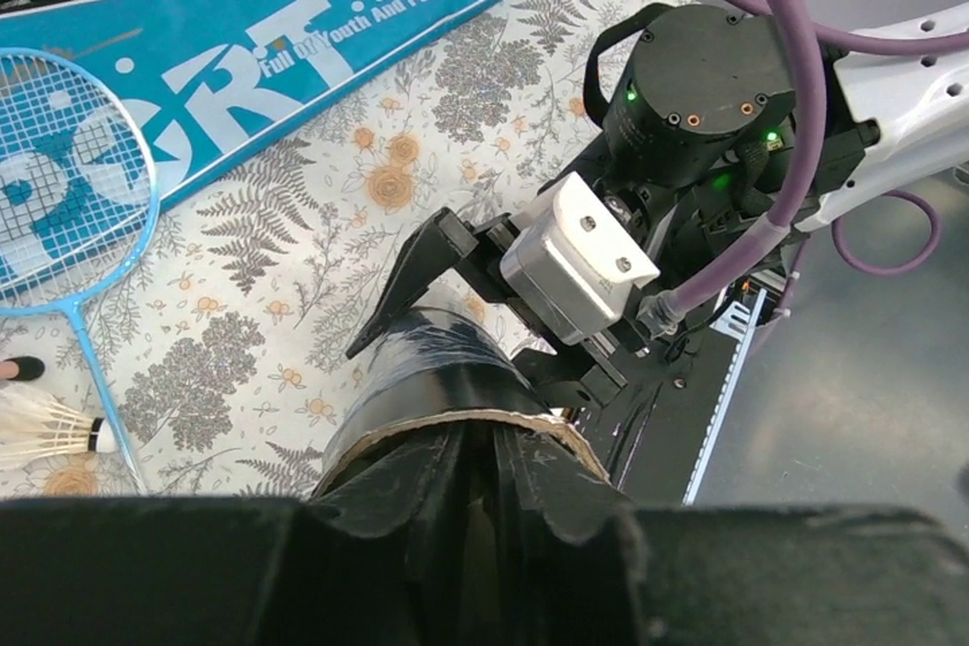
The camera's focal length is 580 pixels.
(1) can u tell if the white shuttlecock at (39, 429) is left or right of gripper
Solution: left
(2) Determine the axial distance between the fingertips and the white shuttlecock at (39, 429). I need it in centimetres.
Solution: 13.0
